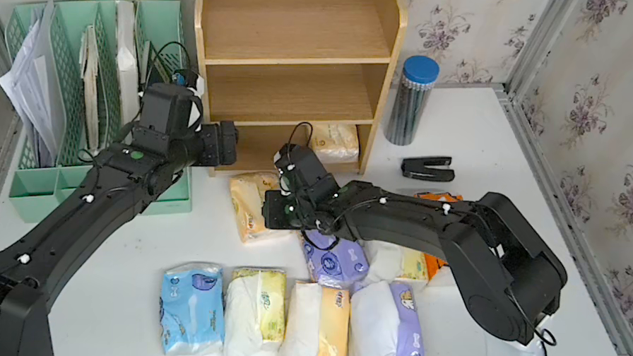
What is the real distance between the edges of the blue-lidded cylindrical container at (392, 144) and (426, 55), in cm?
20.8
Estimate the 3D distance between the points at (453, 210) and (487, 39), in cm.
75.3
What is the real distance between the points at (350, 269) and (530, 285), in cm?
39.8
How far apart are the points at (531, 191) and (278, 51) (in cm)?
62.8
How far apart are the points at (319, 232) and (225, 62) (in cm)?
30.8
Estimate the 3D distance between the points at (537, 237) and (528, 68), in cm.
79.8
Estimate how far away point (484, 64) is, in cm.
124.0
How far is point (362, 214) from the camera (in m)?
0.669
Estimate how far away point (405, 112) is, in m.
1.048
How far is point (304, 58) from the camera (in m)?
0.836
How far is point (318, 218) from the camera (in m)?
0.729
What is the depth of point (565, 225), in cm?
103.0
